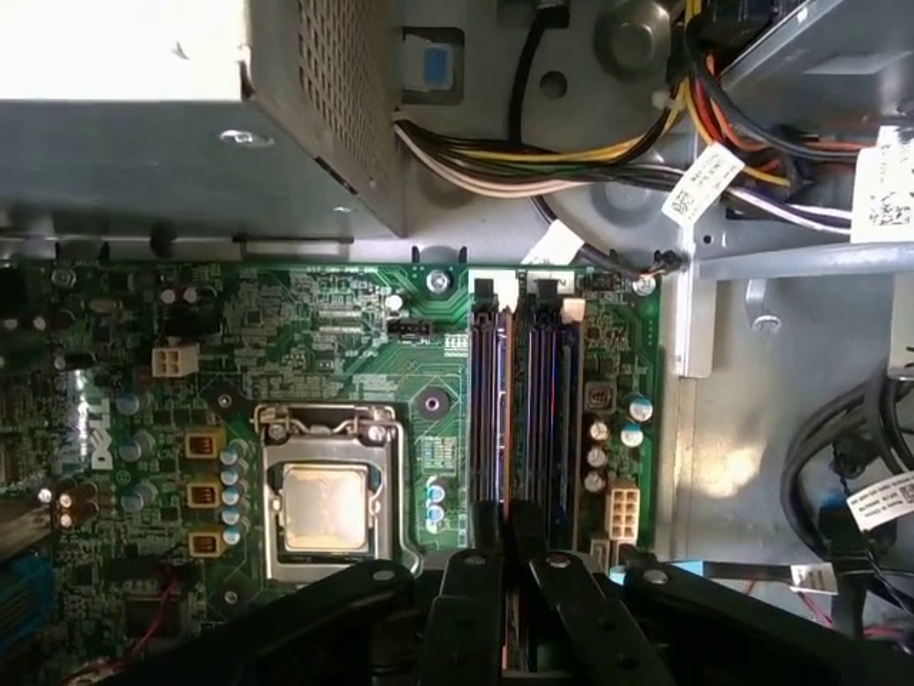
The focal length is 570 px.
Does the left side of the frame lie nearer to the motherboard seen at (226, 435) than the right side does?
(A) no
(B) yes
B

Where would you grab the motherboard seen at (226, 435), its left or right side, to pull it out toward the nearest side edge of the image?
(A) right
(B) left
B

